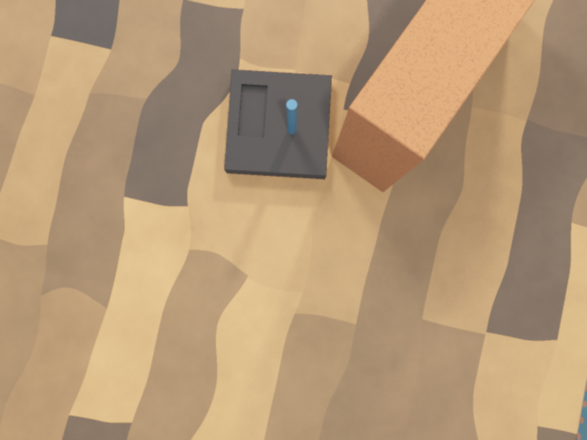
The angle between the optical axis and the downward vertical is 5 degrees.
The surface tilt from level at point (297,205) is 0 degrees.
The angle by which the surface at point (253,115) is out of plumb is 90 degrees.
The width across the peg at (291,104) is 0.8 cm.
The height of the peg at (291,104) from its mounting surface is 6.6 cm.
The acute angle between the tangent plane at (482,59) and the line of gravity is 90 degrees.
